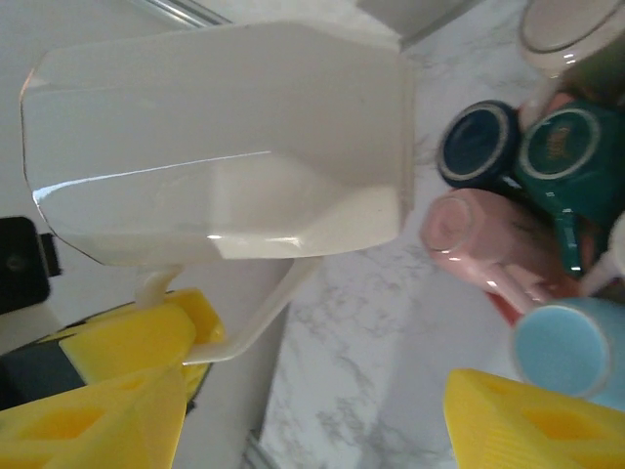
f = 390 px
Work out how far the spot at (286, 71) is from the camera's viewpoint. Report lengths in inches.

3.8 in

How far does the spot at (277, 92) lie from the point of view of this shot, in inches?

3.8 in

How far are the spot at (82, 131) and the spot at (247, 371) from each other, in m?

0.694 m

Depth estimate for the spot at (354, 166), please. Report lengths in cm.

9.8 cm

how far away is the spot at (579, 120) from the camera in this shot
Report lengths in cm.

23.5 cm

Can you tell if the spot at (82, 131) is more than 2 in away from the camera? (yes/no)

Yes

